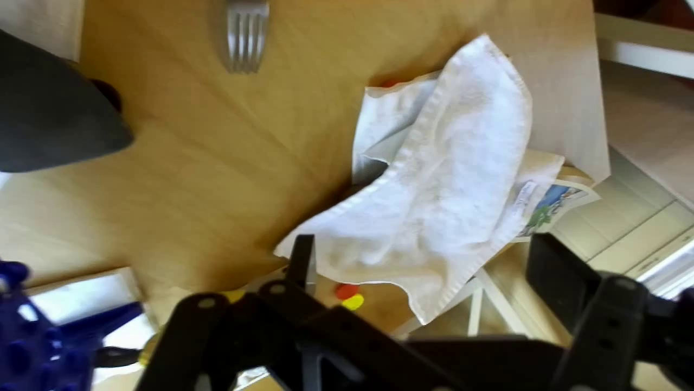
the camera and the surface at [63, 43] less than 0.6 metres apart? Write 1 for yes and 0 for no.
1
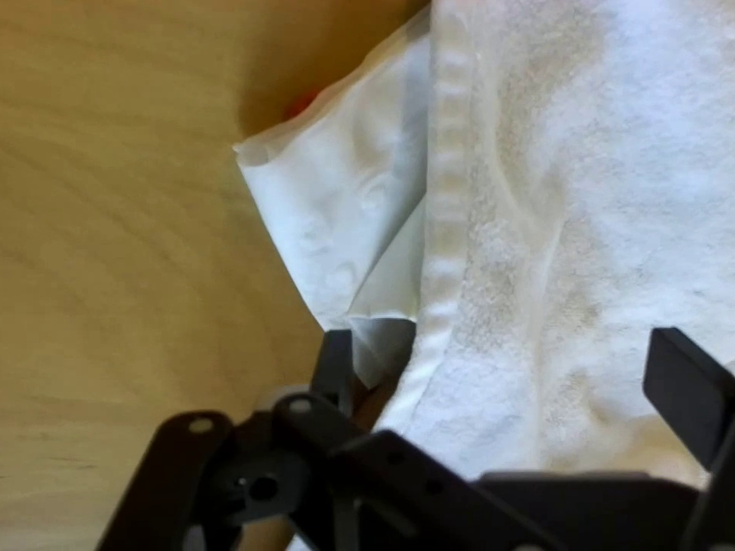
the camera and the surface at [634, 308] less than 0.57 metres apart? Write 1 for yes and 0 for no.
1
